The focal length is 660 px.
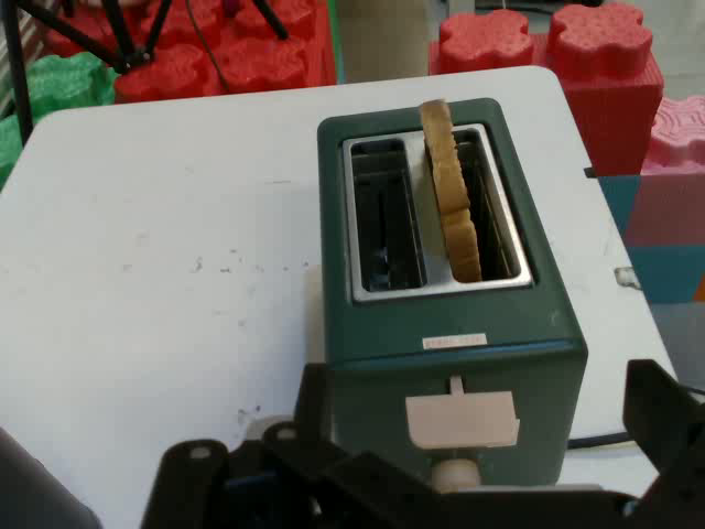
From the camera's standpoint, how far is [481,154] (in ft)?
1.292

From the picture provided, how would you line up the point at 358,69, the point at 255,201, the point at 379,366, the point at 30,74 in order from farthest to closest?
the point at 358,69 → the point at 30,74 → the point at 255,201 → the point at 379,366

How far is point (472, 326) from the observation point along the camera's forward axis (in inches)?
12.34

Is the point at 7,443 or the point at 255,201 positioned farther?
the point at 255,201

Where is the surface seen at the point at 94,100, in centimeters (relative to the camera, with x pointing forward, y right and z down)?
(92.8, -35.7, -22.5)

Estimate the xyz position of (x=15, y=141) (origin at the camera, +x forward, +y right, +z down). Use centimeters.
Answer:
(92.7, -46.5, -16.9)

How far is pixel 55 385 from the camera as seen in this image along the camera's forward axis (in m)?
0.505

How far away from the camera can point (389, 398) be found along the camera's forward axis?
31.8cm

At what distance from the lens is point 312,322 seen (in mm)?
517

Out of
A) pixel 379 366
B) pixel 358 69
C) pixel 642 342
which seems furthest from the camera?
pixel 358 69

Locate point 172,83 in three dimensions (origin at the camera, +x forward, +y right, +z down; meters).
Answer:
(0.879, -0.237, -0.237)

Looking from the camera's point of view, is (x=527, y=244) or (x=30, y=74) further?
(x=30, y=74)

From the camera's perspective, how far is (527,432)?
0.350 meters

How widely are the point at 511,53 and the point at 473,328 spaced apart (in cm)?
68.1

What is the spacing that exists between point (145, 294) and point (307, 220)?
0.151 m

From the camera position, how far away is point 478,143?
0.400m

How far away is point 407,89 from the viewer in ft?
2.345

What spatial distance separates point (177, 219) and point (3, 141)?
1.563 feet

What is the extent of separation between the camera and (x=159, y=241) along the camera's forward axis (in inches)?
23.27

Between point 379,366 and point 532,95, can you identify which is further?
point 532,95

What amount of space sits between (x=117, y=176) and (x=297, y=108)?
0.197m

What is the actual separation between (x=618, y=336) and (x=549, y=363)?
20.3cm

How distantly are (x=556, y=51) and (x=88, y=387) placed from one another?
2.304 feet
